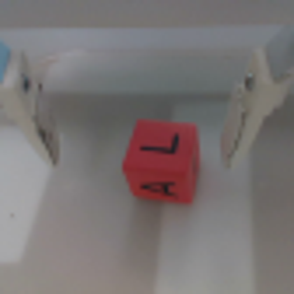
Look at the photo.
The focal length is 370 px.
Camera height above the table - 19.3 cm
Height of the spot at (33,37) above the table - 1.6 cm
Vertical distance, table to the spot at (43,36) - 1.6 cm
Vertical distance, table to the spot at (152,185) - 2.0 cm
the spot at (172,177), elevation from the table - 3.2 cm
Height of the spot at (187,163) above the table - 3.8 cm
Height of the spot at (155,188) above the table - 1.7 cm
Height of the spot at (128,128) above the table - 0.0 cm
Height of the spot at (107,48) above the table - 0.0 cm
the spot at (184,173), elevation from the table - 3.6 cm
